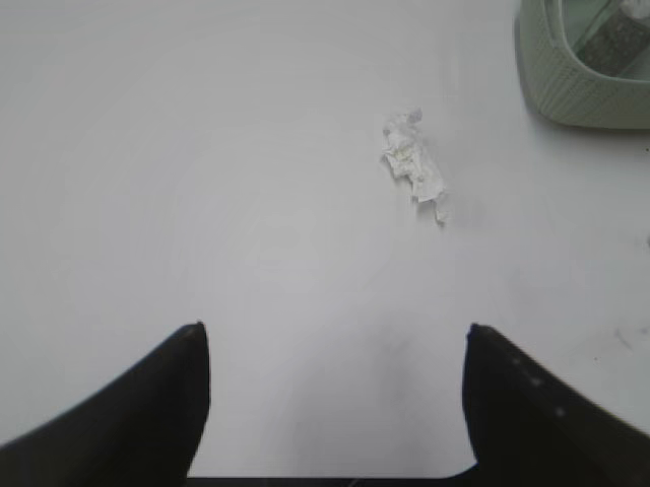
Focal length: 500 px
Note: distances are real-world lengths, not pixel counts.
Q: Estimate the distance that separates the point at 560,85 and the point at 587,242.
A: approximately 5.0 in
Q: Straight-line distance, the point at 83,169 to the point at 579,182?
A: approximately 16.2 in
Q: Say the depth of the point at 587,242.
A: approximately 15.7 in
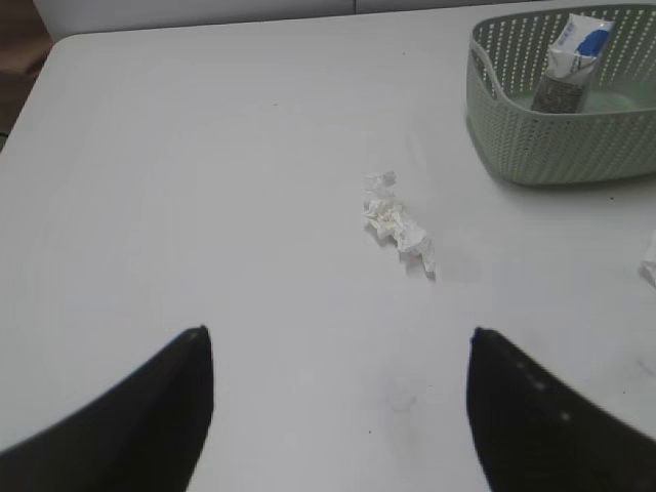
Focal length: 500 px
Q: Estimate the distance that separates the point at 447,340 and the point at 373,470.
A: approximately 4.2 in
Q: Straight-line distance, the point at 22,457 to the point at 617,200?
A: approximately 19.1 in
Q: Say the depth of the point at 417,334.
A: approximately 14.8 in
